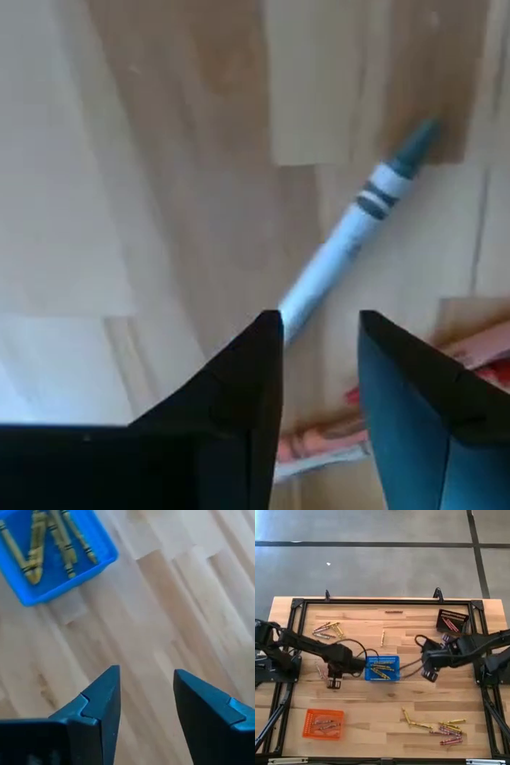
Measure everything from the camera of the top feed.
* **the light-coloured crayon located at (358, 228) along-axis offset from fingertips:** 1.4cm
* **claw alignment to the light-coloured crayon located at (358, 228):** 0.9cm right / 2.2cm up
